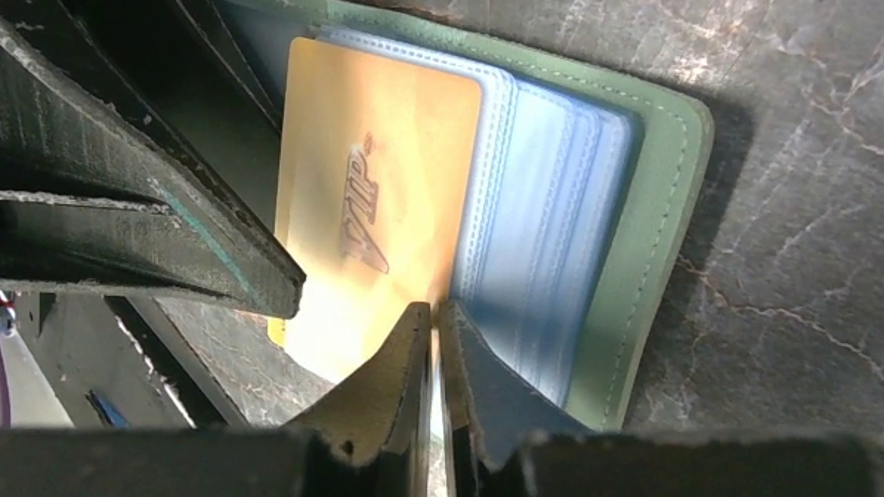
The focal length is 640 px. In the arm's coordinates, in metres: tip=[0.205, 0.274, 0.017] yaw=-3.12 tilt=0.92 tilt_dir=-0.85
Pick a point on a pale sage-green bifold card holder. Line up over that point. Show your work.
Pale sage-green bifold card holder: pixel (272, 12)
Where the gripper would land: (466, 301)
Error right in the picture ~ -0.055 m
Error up in the picture ~ 0.071 m
Picture right, in the arm's axes = (cos(yaw), sin(yaw)) = (cos(-3.12), sin(-3.12)) = (-1.000, -0.022)
Picture up, in the arm's axes = (-sin(yaw), cos(yaw)) = (0.022, -1.000)
Move = error right * picture right + error up * picture up = -0.055 * (-1.000, -0.022) + 0.071 * (0.022, -1.000) = (0.057, -0.070) m
Goal = tip + move = (0.205, 0.274) + (0.057, -0.070) = (0.262, 0.204) m
Length of the move = sqrt(0.057**2 + (-0.070)**2) = 0.090 m
Lined up before the move (within 0.02 m)? 0.090 >= 0.02, so no
